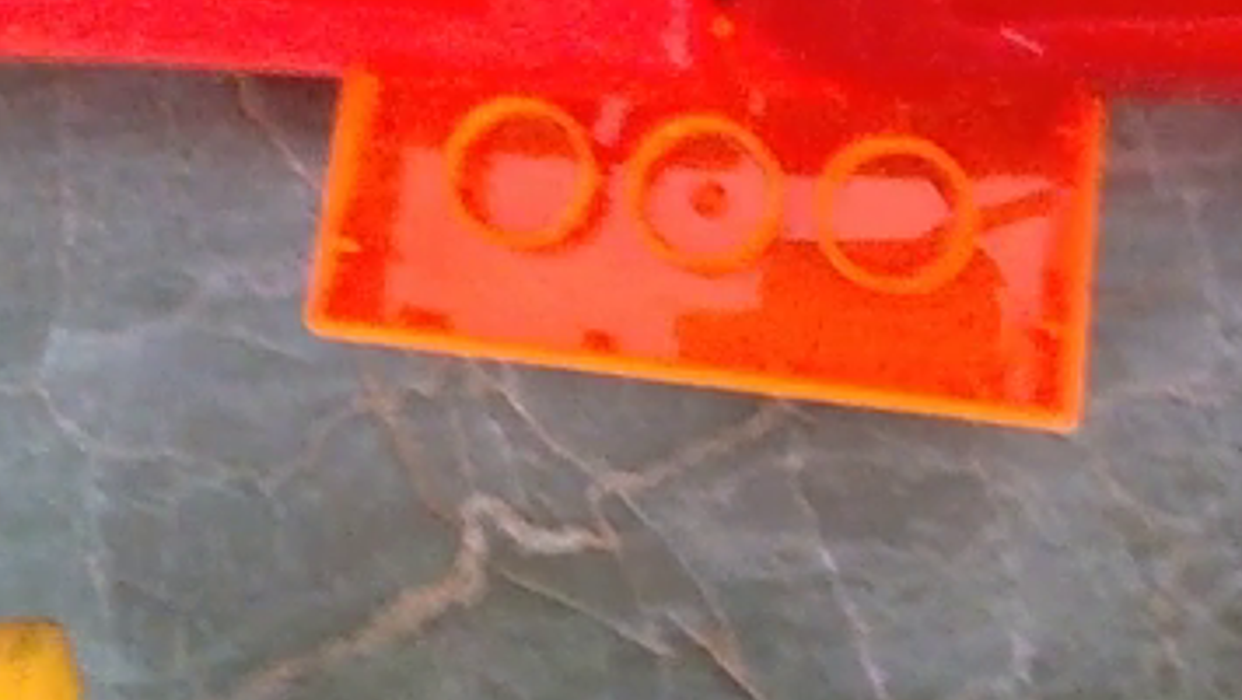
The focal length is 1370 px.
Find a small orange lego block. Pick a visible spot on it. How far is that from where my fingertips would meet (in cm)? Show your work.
Where the fingertips would meet: at (684, 691), depth ≈ 9.3 cm
Small orange lego block: at (722, 232), depth ≈ 11.7 cm
Ahead = object depth - fingertip depth = 11.7 - 9.3 = 2.4 cm
Right of the fingertips ≈ 0.3 cm
Down from the fingertips ≈ -3.0 cm
Total distance = √(ahead² + right² + down²) = √(2.4² + 0.3² + (-3.0)²) = 3.9 cm
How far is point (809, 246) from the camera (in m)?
0.116
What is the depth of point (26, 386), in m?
0.132
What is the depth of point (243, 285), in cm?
13.1
